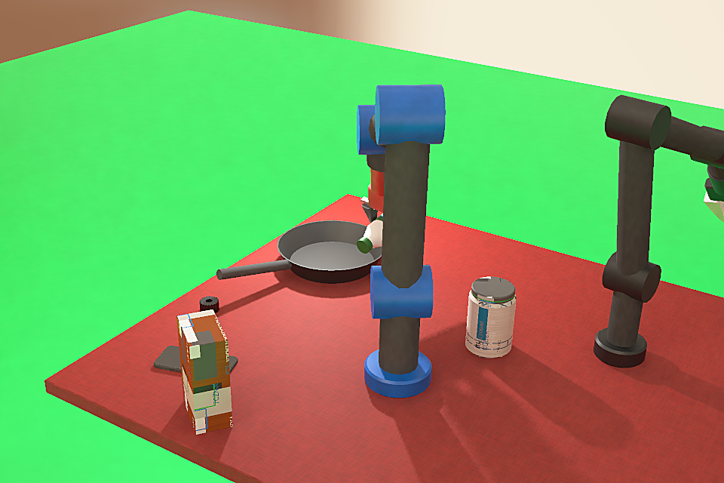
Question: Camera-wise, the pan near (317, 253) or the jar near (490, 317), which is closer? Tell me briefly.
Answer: Closer: the jar

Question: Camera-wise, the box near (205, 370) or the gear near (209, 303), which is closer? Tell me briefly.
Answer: Closer: the box

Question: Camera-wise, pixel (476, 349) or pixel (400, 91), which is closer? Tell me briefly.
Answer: Closer: pixel (400, 91)

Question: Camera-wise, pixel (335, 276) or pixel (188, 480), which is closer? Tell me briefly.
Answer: Closer: pixel (335, 276)

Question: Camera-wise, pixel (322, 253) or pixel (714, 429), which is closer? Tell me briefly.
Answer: Closer: pixel (714, 429)

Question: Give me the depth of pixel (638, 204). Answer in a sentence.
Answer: That's 5.2 ft.

